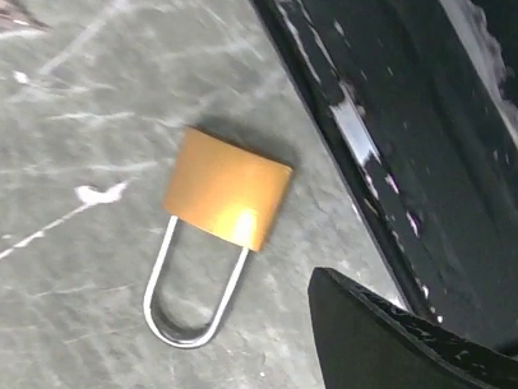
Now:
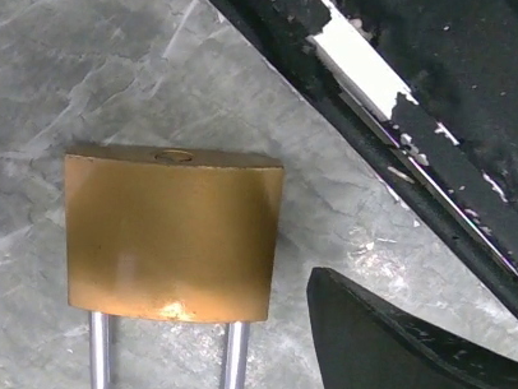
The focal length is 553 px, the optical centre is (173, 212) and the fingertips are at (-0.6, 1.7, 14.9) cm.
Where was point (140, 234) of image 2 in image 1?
[210, 180]
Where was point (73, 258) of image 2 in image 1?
[171, 186]
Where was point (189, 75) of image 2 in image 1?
[265, 109]
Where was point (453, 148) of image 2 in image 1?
[394, 194]
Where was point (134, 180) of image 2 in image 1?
[216, 150]
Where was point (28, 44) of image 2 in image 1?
[191, 68]
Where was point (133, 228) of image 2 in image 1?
[207, 176]
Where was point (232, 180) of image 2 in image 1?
[268, 169]
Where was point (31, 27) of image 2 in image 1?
[195, 60]
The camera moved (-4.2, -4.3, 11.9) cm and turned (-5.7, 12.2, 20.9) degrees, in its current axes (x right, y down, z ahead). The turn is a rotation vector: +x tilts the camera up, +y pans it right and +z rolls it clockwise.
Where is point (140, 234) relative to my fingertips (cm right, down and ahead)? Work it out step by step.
In image 1: (210, 180)
Lens distortion: small
Corrected for the turn = (210, 180) rotated by (5.7, -12.2, -20.9) degrees = (69, 135)
Disparity in y = 135 - 234 = -99 px
Pixels from centre = 135 - 212 = -77 px
Depth = (focal length * move down - pixels from centre * move ahead) / disparity = (553 * (-4.3) - (-77) * 11.9) / (-99) = (-2377.9 - (-916.3)) / (-99) = -1461.6 / (-99) = 14.8 cm
Right of the camera = (x - centre x) * depth / focal length = (140 - 173) * 14.8 / 553 = -0.9 cm
Down from the camera = (y - centre y) * depth / focal length = (234 - 212) * 14.8 / 553 = 0.6 cm
From the fingertips = (right, down, depth) - fingertips = (-0.9, 0.6, 14.8) - (-0.6, 1.7, 14.9) = (-0.3, -1.1, -0.1) cm
Would closing now pinch that exact spot? maybe
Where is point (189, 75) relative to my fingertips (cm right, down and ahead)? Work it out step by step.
In image 1: (265, 109)
Lens distortion: small
Corrected for the turn = (265, 109) rotated by (5.7, -12.2, -20.9) degrees = (96, 47)
Disparity in x = 96 - 189 = -93 px
Pixels from centre = 96 - 173 = -77 px
Depth = (focal length * move right - pixels from centre * move ahead) / disparity = (553 * (-4.2) - (-77) * 11.9) / (-93) = (-2322.6 - (-916.3)) / (-93) = -1406.3 / (-93) = 15.1 cm
Right of the camera = (x - centre x) * depth / focal length = (189 - 173) * 15.1 / 553 = 0.4 cm
Down from the camera = (y - centre y) * depth / focal length = (75 - 212) * 15.1 / 553 = -3.7 cm
From the fingertips = (right, down, depth) - fingertips = (0.4, -3.7, 15.1) - (-0.6, 1.7, 14.9) = (1.0, -5.4, 0.2) cm
Would closing now pinch that exact spot? no
